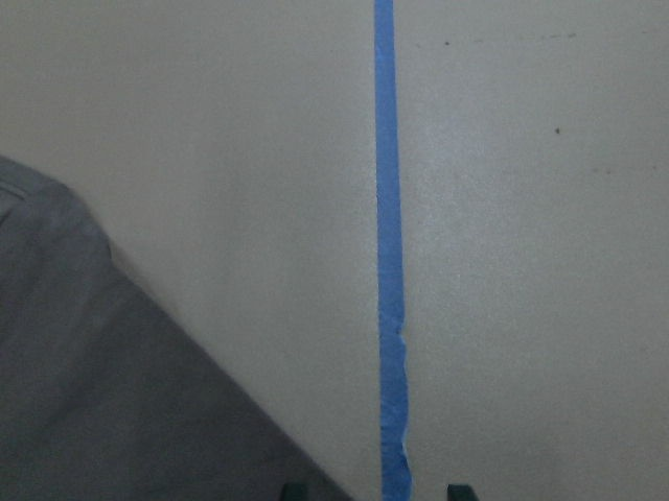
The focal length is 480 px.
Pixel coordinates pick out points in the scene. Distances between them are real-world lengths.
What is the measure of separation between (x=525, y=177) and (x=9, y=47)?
0.293 m

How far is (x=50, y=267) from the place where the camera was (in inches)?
8.25

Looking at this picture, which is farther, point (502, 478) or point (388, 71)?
point (388, 71)

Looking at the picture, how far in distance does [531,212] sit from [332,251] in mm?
85

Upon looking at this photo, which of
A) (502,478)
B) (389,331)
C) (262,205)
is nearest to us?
(502,478)

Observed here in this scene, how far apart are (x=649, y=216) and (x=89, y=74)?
0.926 feet

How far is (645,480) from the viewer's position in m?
0.157

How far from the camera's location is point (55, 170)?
237mm

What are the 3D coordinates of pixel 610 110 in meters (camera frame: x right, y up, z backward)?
(0.126, 0.064, -0.220)

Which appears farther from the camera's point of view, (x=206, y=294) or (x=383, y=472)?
(x=206, y=294)

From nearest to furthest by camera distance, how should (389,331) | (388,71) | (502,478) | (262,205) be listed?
(502,478), (389,331), (262,205), (388,71)

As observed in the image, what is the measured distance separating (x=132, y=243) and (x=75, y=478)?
9.5 cm

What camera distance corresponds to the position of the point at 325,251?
0.204 metres

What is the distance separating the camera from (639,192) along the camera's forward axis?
201 mm

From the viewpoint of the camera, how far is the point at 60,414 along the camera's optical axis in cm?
18.4

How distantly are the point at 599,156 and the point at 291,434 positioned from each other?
6.83 inches

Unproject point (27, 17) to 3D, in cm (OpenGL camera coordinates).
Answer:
(-18.5, 14.0, -28.9)

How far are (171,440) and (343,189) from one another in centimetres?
12.2

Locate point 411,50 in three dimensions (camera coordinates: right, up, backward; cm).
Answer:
(3.9, 10.2, -24.7)

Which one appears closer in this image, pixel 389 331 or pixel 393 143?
pixel 389 331

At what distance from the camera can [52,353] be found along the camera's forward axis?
195 millimetres

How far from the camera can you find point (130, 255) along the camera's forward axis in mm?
212

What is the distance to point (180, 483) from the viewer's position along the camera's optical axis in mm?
170
